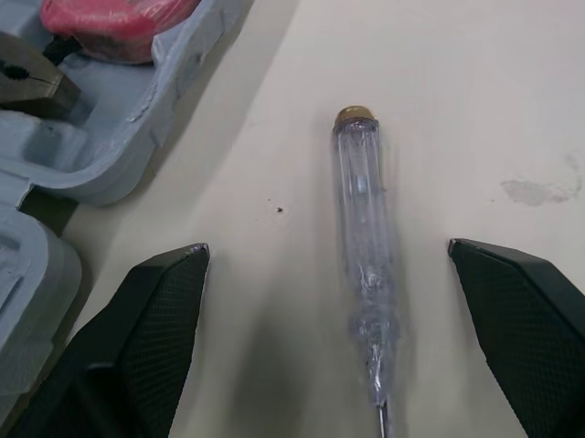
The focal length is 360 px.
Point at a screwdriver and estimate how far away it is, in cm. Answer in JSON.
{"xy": [368, 257], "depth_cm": 10.4}
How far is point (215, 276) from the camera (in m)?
0.11
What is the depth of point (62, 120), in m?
0.12
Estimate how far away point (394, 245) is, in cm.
10.7
